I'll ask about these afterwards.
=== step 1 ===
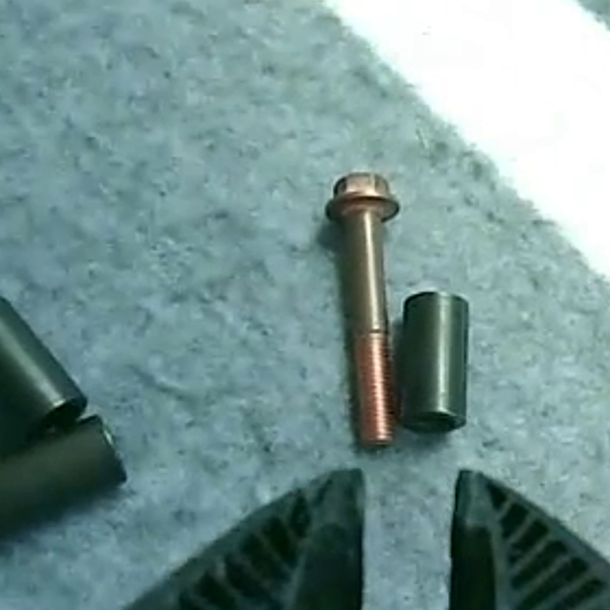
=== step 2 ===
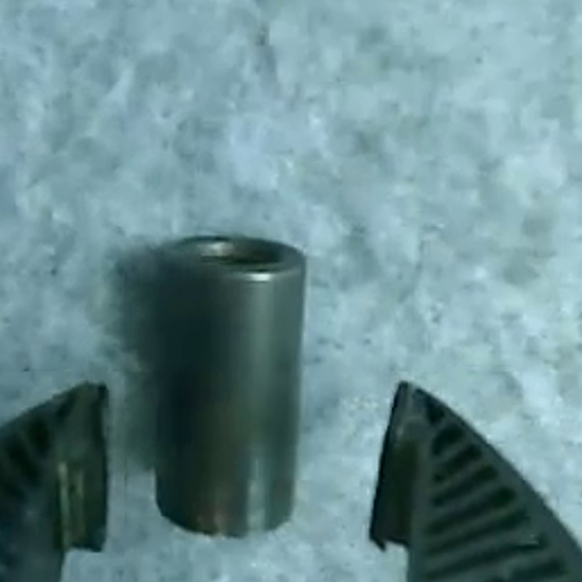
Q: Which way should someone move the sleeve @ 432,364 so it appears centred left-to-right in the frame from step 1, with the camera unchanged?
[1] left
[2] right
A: [1] left
